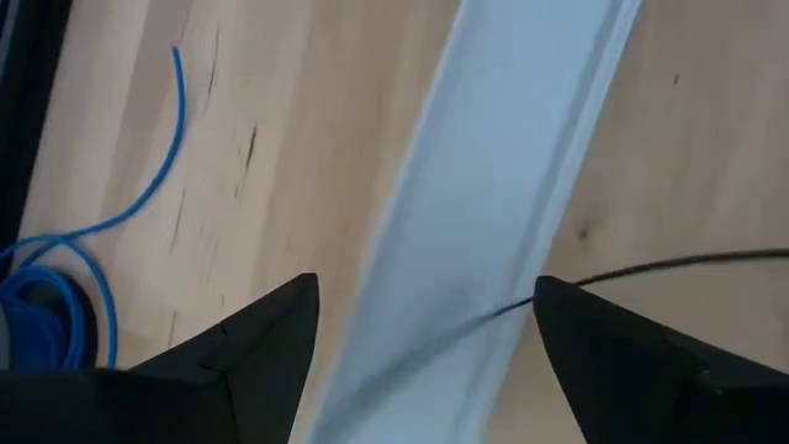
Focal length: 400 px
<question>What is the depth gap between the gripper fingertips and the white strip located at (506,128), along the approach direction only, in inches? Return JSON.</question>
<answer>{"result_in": 1.8}</answer>
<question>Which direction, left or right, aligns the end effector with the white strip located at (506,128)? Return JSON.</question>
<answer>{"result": "right"}</answer>
